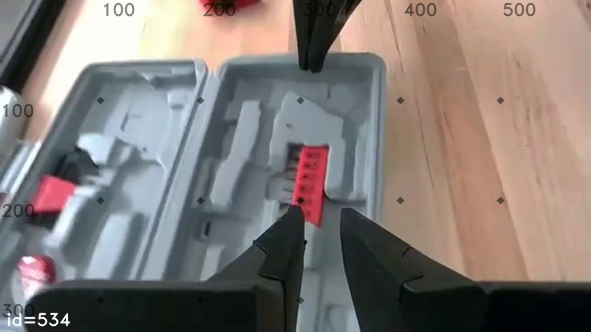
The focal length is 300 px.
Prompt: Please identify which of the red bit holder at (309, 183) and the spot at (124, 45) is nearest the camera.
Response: The red bit holder at (309, 183)

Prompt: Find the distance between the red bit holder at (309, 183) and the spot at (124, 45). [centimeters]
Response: 25.4 cm

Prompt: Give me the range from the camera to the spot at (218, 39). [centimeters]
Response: 27.0 cm

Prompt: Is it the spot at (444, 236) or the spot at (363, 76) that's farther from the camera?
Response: The spot at (363, 76)

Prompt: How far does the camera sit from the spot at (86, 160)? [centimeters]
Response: 21.8 cm

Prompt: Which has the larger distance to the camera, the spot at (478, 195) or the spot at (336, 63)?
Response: The spot at (336, 63)

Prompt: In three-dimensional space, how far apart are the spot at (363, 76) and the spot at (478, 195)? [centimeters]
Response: 10.3 cm

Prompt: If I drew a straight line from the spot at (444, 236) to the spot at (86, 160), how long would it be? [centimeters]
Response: 24.7 cm

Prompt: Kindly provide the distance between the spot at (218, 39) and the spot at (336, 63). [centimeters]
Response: 12.8 cm

